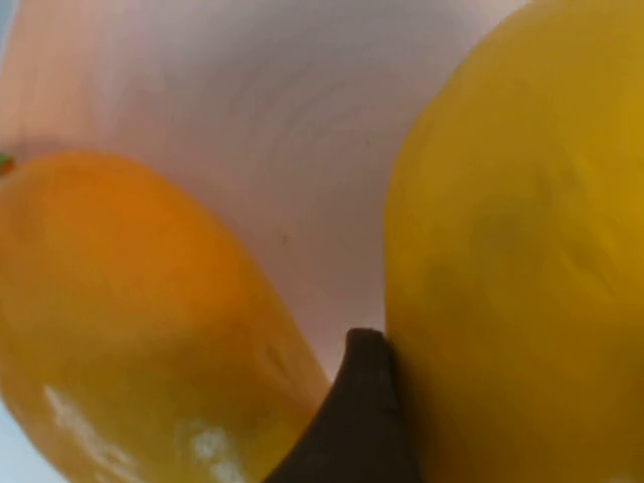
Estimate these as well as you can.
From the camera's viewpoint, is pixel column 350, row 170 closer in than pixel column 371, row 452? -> No
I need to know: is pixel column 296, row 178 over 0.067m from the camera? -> Yes
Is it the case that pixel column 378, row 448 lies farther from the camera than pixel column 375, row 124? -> No
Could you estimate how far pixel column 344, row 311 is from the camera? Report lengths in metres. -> About 0.176m
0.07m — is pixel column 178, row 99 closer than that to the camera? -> No
